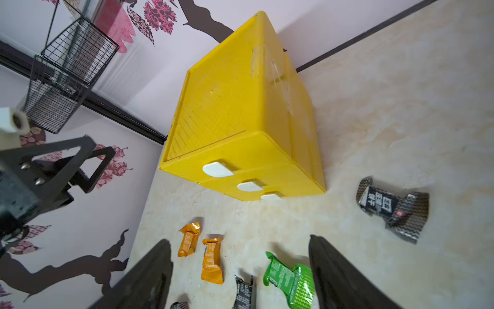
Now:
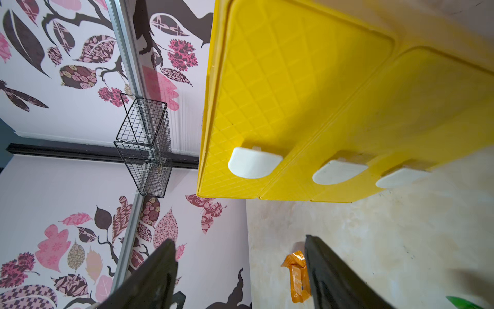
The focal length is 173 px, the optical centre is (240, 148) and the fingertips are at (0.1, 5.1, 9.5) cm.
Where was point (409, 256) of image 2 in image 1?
[258, 235]
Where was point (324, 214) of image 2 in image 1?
[224, 203]
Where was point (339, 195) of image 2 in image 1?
[241, 195]
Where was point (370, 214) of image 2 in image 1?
[250, 210]
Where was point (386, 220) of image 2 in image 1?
[256, 215]
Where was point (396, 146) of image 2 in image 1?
[275, 184]
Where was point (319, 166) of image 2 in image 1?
[243, 181]
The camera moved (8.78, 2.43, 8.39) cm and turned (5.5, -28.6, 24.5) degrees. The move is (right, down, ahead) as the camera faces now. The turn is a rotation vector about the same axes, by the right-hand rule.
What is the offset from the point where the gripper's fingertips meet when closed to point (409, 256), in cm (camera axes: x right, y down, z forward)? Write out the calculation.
Same point in image 1: (258, 235)
Lens distortion: small, but non-square pixels can throw off triangulation
Estimated depth ~ 18.5 cm
Right of the camera ~ 18.1 cm
Down from the camera ~ 10.8 cm
Offset = (right, down, depth) - fingertips = (18.1, 10.8, 18.5) - (0.1, 5.1, 9.5) = (18.0, 5.7, 9.0) cm
Would closing now pinch that exact spot? no
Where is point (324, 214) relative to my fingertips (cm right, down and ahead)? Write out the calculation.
Same point in image 1: (224, 203)
Lens distortion: small, but non-square pixels can throw off triangulation
Estimated depth ~ 31.0 cm
Right of the camera ~ 14.9 cm
Down from the camera ~ 11.0 cm
Offset = (right, down, depth) - fingertips = (14.9, 11.0, 31.0) - (0.1, 5.1, 9.5) = (14.8, 5.9, 21.5) cm
Would closing now pinch that exact spot? no
